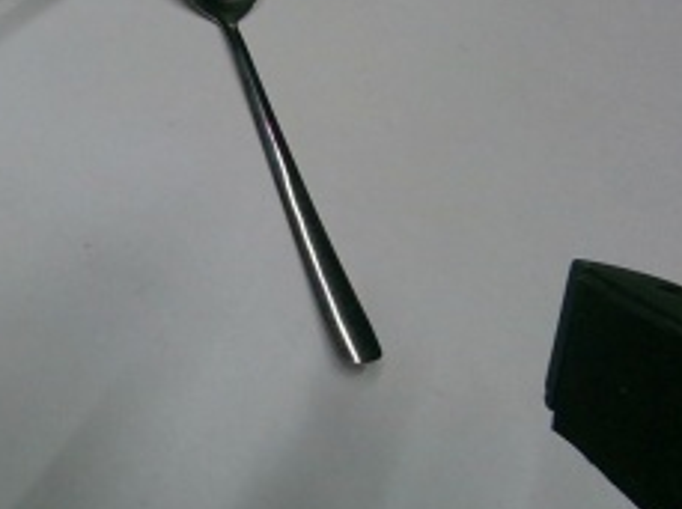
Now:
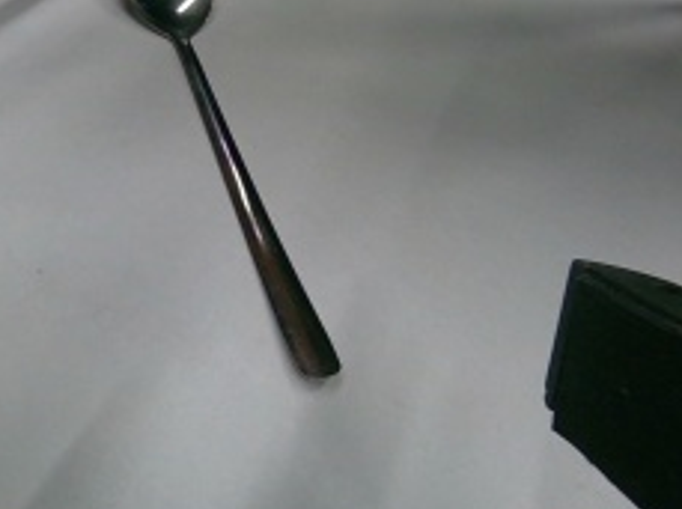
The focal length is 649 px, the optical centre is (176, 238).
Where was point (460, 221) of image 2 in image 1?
[503, 216]
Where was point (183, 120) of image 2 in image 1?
[228, 104]
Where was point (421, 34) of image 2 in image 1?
[468, 26]
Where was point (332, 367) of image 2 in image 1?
[373, 353]
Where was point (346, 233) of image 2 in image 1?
[389, 222]
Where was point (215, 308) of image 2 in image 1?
[258, 290]
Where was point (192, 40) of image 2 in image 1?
[239, 24]
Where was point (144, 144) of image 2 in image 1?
[189, 126]
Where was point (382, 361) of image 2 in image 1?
[422, 350]
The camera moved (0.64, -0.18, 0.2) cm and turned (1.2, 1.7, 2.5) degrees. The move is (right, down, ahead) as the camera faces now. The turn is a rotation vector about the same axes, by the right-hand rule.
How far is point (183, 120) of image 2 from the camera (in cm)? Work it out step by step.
Same point in image 1: (228, 104)
Lens distortion: small
Corrected for the turn = (228, 104) rotated by (-1.2, -1.7, -2.5) degrees = (203, 117)
Parallax in x = 203 - 183 = 20 px
Pixels from centre = 203 - 176 = 27 px
Depth = (focal length * move right - pixels from centre * move ahead) / parallax = (649 * 0.64 - 27 * 0.2) / 20 = (415.36 - 5.4) / 20 = 409.96 / 20 = 20.5 cm
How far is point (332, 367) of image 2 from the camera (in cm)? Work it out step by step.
Same point in image 1: (373, 353)
Lens distortion: small
Corrected for the turn = (373, 353) rotated by (-1.2, -1.7, -2.5) degrees = (358, 358)
Parallax in x = 358 - 332 = 26 px
Pixels from centre = 358 - 176 = 182 px
Depth = (focal length * move right - pixels from centre * move ahead) / parallax = (649 * 0.64 - 182 * 0.2) / 26 = (415.36 - 36.4) / 26 = 378.96 / 26 = 14.6 cm
